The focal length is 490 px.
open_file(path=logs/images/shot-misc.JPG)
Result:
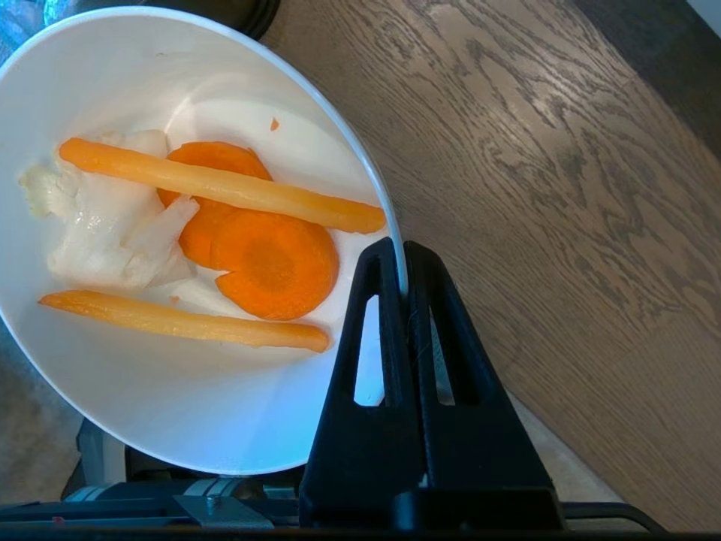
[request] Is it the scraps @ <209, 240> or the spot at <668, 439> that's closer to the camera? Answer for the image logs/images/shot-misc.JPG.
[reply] the scraps @ <209, 240>
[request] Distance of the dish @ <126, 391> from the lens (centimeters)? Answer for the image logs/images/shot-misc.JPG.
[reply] 15.2 centimeters
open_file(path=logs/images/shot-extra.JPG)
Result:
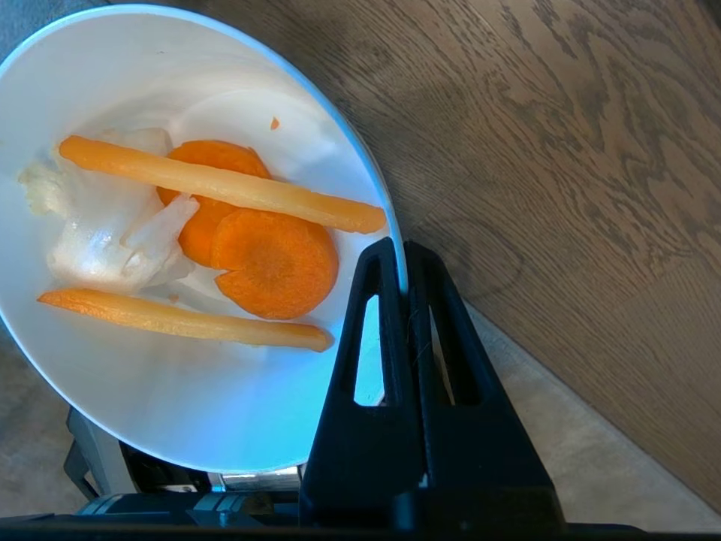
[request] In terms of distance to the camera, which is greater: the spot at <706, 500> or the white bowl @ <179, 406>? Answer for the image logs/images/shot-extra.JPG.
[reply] the spot at <706, 500>
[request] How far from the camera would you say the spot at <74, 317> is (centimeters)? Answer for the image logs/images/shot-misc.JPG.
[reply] 15.1 centimeters
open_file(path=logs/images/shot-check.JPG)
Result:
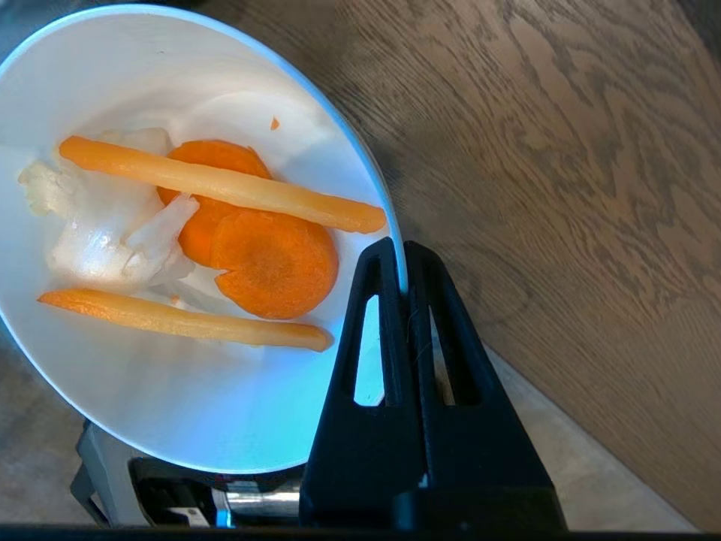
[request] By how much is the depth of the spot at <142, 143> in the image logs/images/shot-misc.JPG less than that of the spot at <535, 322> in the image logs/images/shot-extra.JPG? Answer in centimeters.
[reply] 59.3 centimeters
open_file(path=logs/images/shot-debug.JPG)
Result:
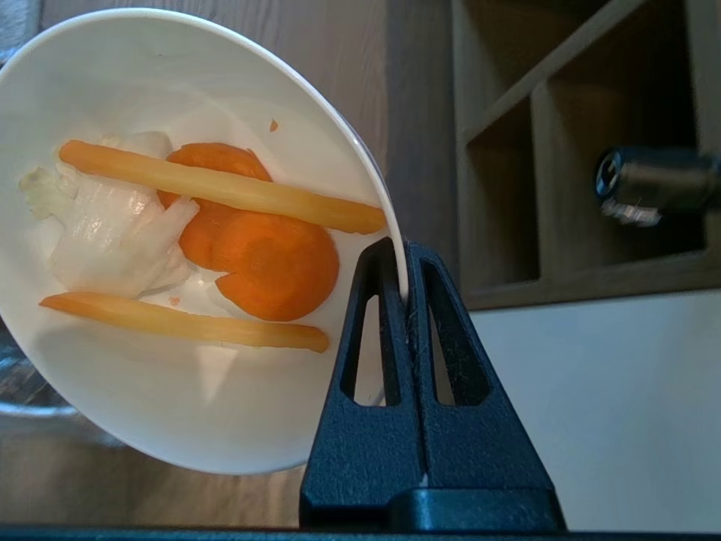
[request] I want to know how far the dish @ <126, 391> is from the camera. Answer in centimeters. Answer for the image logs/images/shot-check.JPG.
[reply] 14.9 centimeters
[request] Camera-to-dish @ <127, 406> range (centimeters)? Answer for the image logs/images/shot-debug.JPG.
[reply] 14.3 centimeters
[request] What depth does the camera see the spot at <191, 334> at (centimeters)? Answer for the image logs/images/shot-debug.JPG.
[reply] 14.8 centimeters
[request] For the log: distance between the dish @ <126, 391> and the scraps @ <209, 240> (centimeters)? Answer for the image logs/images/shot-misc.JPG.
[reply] 5.4 centimeters
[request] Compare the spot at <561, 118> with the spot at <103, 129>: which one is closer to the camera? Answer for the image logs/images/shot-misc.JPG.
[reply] the spot at <103, 129>
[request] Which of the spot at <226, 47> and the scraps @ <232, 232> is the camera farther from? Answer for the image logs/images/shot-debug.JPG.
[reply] the scraps @ <232, 232>
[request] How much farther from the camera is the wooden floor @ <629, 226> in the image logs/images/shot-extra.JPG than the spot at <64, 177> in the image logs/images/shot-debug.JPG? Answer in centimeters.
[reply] 50.0 centimeters
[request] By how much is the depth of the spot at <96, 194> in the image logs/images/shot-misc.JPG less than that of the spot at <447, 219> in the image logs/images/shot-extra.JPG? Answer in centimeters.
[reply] 51.6 centimeters
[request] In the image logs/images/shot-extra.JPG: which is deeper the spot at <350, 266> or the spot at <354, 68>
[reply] the spot at <354, 68>
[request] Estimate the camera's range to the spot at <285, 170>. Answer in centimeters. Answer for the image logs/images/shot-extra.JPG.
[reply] 14.5 centimeters
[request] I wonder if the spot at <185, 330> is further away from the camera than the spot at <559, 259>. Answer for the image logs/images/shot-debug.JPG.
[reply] no
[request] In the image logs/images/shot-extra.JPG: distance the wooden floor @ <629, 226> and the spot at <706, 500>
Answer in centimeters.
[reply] 67.1 centimeters
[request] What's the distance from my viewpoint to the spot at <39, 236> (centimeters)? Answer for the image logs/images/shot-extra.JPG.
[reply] 13.7 centimeters
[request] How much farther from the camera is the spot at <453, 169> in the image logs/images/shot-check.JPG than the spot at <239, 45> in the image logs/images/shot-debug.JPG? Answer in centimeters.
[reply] 49.8 centimeters
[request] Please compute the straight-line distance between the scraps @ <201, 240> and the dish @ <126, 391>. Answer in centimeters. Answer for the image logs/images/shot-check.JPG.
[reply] 5.2 centimeters
